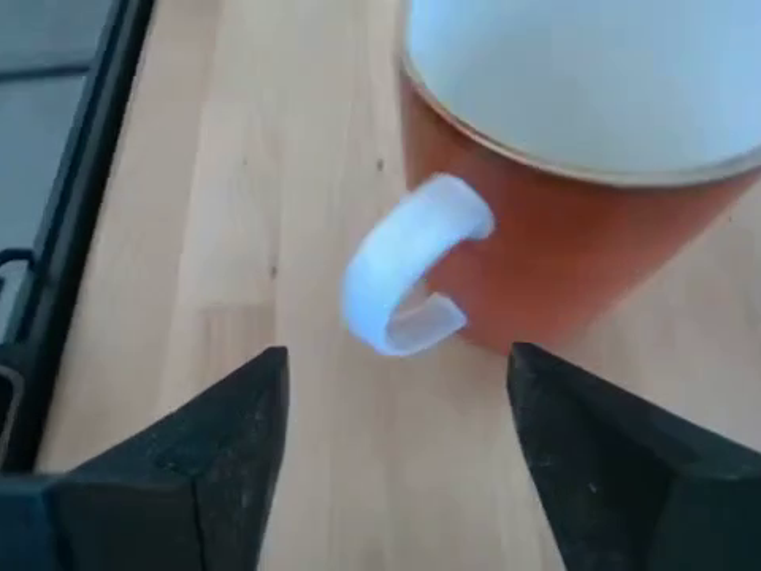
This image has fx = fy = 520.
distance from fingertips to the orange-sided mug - 7.1 centimeters
